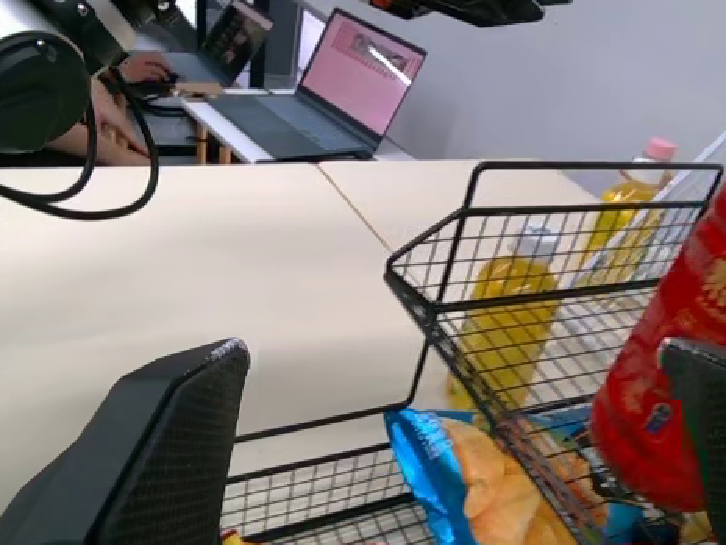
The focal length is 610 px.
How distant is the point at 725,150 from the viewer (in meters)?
0.485

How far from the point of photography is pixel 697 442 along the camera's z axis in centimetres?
8.8

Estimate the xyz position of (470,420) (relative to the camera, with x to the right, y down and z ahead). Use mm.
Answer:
(59, 82, 327)

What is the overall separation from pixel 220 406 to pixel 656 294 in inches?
6.92

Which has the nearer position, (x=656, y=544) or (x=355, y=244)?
(x=656, y=544)

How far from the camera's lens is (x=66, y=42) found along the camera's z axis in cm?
29.0

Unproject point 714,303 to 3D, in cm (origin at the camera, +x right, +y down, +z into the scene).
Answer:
(10.8, 0.9, 17.7)

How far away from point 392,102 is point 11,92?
100.6 cm

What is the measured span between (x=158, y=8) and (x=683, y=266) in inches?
11.26

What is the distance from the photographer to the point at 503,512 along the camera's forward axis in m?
0.285

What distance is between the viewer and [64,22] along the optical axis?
302 millimetres

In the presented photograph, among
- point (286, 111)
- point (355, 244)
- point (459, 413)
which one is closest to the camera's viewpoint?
point (459, 413)

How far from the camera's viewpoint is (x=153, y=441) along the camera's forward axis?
6.8 centimetres

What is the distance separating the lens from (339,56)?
1342 millimetres

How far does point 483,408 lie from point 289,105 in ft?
4.017

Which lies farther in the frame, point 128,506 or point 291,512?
point 291,512

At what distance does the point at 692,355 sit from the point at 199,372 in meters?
0.074

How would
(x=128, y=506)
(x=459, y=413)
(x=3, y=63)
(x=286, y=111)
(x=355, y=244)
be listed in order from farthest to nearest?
(x=286, y=111)
(x=355, y=244)
(x=459, y=413)
(x=3, y=63)
(x=128, y=506)

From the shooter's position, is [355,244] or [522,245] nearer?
[522,245]

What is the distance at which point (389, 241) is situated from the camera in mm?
653

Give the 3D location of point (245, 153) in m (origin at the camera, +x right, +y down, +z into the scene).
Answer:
(-0.203, -0.207, 1.096)

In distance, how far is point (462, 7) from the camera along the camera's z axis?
0.311 metres

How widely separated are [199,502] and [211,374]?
17 millimetres
